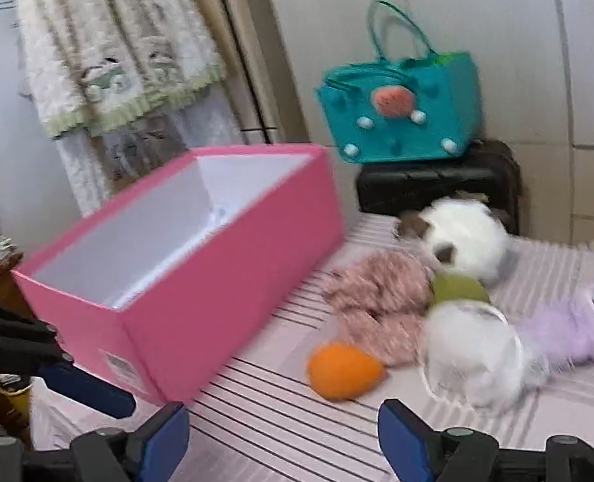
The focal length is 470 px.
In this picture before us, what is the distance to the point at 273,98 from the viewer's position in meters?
1.45

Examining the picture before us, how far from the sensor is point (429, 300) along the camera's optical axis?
372 millimetres

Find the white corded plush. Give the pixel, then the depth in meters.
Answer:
(472, 361), 0.287 meters

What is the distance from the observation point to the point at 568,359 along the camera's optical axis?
29.4 cm

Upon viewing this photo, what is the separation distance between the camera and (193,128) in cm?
152.1

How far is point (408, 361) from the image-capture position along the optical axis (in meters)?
0.35

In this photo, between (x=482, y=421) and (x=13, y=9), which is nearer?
(x=482, y=421)

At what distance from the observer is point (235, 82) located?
58.45 inches

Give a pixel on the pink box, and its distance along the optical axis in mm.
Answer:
(185, 277), 353 mm

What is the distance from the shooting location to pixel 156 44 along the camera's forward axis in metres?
1.27

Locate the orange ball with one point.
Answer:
(346, 370)

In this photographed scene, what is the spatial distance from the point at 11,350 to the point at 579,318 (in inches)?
14.53

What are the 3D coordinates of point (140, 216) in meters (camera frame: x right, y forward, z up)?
(-0.185, 0.554, 0.032)

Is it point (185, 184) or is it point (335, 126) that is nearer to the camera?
point (185, 184)

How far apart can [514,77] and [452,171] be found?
296 millimetres

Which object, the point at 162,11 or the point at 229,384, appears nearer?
the point at 229,384

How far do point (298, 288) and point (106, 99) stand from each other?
97.0 cm

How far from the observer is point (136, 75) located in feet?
4.00

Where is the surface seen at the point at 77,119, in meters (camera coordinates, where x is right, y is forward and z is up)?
(-0.557, 1.122, 0.327)

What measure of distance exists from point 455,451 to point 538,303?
341 millimetres
